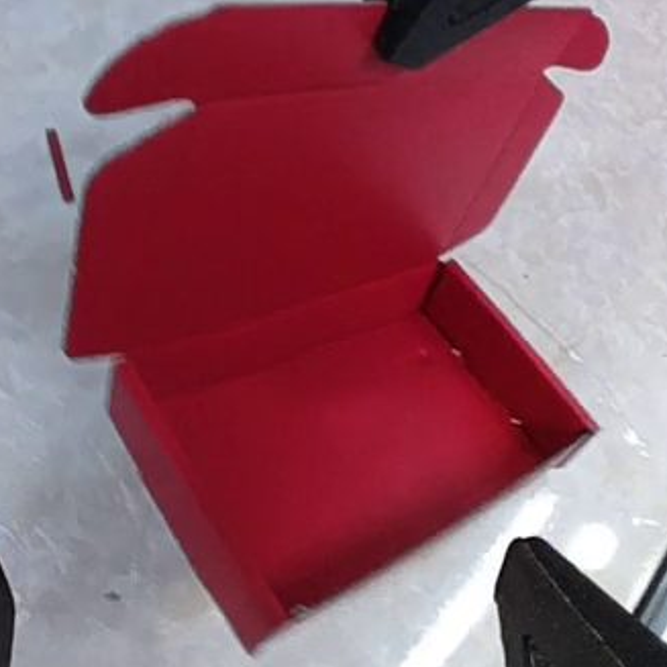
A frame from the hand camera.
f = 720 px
| forward gap from the gripper tips along the tool axis to the box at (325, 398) (centimeters) | 11 |
| the box lateral side vs the fingertips | right |
